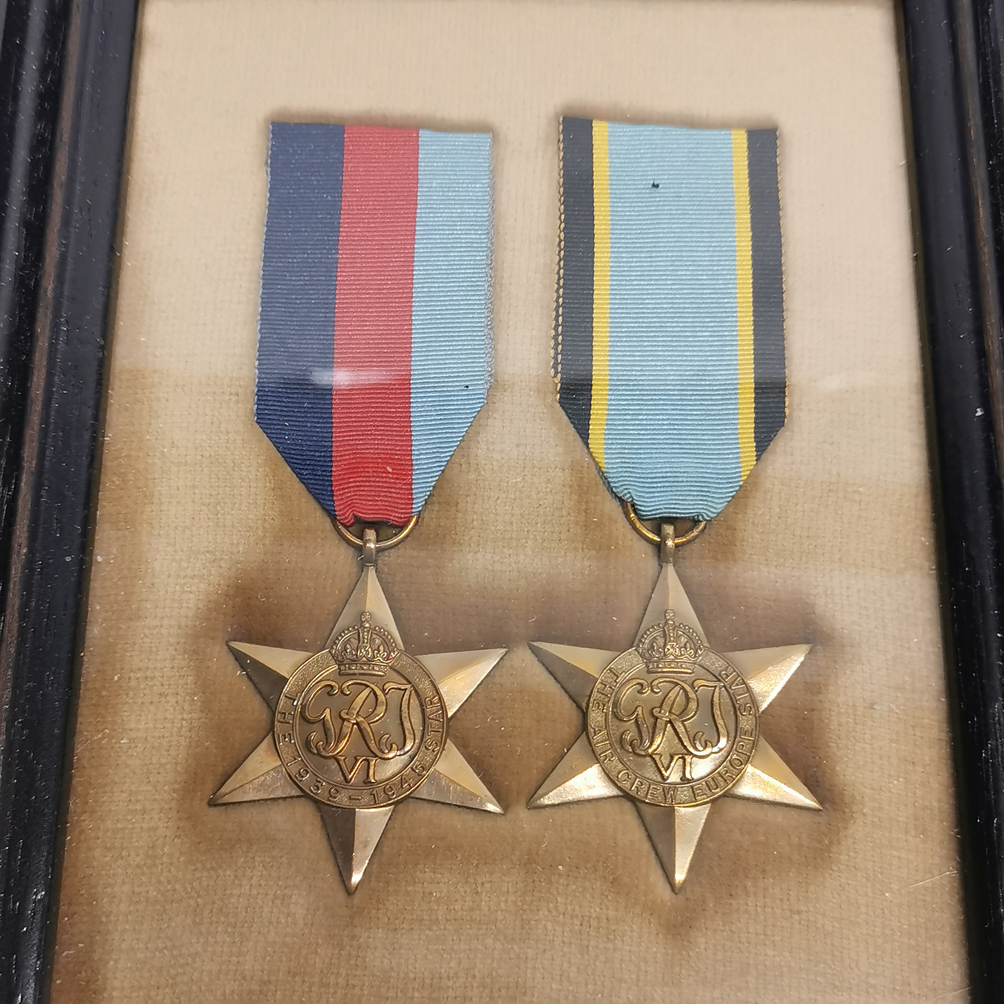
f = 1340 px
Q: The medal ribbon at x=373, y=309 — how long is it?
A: 2.3 inches.
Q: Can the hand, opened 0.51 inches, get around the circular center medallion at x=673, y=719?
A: No.
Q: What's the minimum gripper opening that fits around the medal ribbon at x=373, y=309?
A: 1.3 inches.
